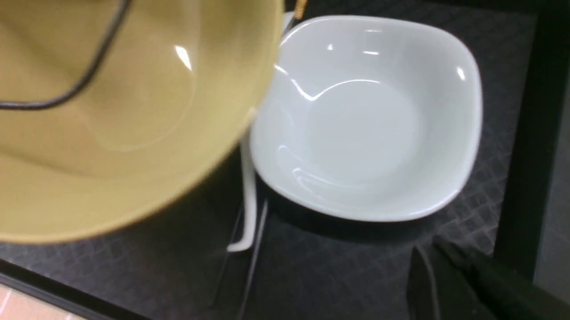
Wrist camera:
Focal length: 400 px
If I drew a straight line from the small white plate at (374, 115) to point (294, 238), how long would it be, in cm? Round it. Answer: 10
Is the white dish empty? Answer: Yes, it's empty.
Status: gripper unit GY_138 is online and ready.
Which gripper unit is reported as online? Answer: GY_138
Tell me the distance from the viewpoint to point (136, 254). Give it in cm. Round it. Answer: 27
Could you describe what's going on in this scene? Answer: A rounded-square white dish and a large yellowish bowl sit over a dark, textured tray, with thin utensil-like pieces between them. A dark cord-like shape crosses the yellowish bowl, and dark gripper parts show at the lower right.
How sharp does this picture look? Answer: It is rather soft and slightly blurry, especially toward the edges.
